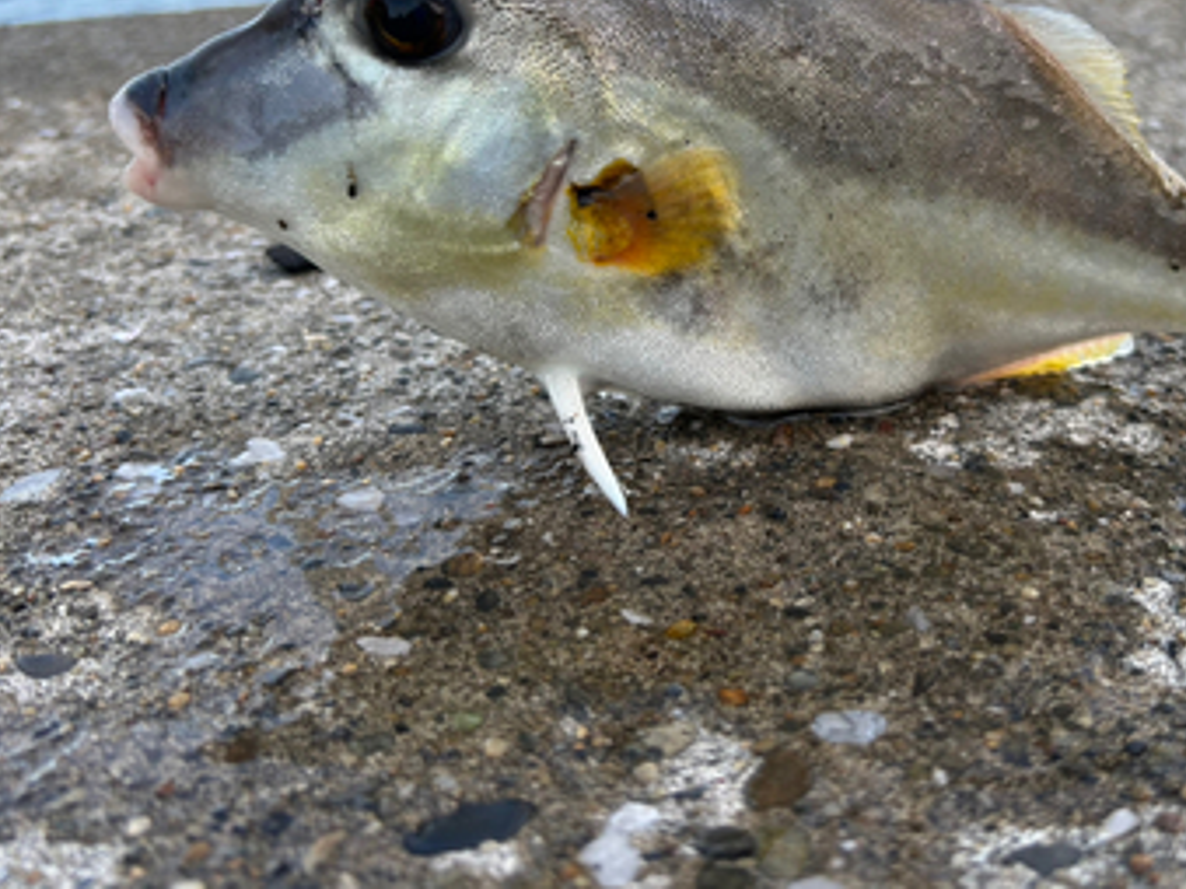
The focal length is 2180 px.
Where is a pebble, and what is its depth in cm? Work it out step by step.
Pixel: (470, 827)
Opposite edges: (404, 845), (537, 810)
Span in pixels = sqrt((537 - 404)**2 + (845 - 810)**2) = 138 px
Real span ~ 1.0 cm
Distance = focal length * real span / span in pixels = 2180 * 1.0 / 138 = 15.8 cm
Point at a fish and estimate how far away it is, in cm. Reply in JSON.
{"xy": [729, 159], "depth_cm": 19.8}
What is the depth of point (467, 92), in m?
0.19
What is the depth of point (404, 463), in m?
0.22
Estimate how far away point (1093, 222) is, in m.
0.21
